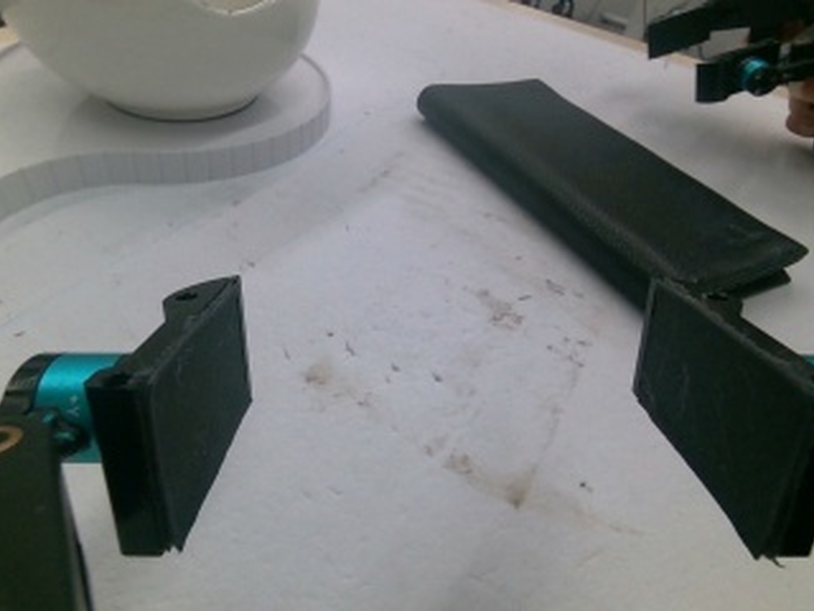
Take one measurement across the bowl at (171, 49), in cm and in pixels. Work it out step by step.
Physical size ≈ 10.5 cm
Opposite edges: (39, 59), (296, 59)
Size in the image = 296 - 39 = 257 px
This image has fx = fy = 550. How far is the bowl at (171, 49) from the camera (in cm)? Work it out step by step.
Distance from the camera = focal length × physical size / size in the image = 550 × 10.5 / 257 = 22.5 cm
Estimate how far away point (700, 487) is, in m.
0.165
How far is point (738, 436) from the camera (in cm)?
7.9
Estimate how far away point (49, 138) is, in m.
0.230
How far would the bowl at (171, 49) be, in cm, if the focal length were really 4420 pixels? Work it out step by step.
Distance from the camera = focal length × physical size / size in the image = 4420 × 10.5 / 257 = 180.6 cm
